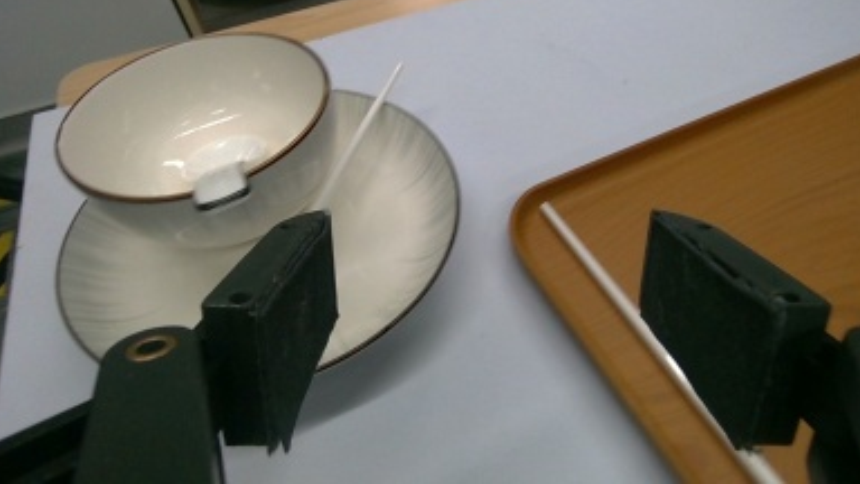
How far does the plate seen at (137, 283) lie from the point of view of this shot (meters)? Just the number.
0.224
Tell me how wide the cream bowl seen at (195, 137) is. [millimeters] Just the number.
109
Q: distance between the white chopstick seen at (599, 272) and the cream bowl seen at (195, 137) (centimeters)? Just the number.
21.0
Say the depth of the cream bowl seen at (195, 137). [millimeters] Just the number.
247
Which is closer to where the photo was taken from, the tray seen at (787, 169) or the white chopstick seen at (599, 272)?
white chopstick
